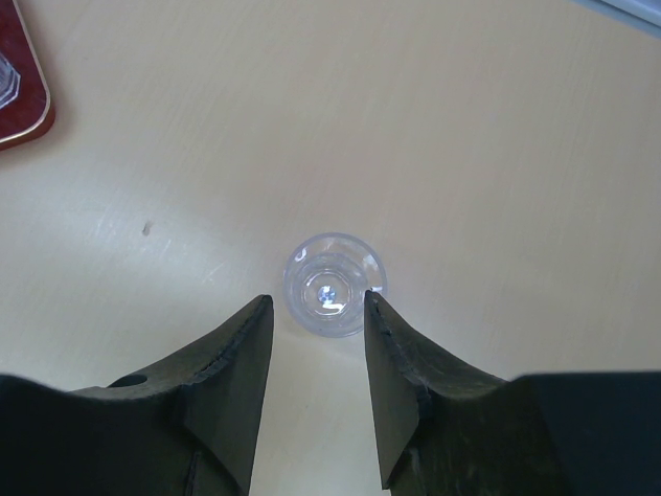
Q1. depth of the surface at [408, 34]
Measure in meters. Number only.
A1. 0.374

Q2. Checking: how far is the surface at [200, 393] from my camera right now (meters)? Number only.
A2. 0.068

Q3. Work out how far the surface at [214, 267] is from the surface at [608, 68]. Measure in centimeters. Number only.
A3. 40.1

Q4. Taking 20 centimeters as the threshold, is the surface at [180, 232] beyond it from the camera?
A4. Yes

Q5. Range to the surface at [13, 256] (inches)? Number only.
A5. 12.0

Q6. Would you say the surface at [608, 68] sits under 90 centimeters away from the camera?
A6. Yes

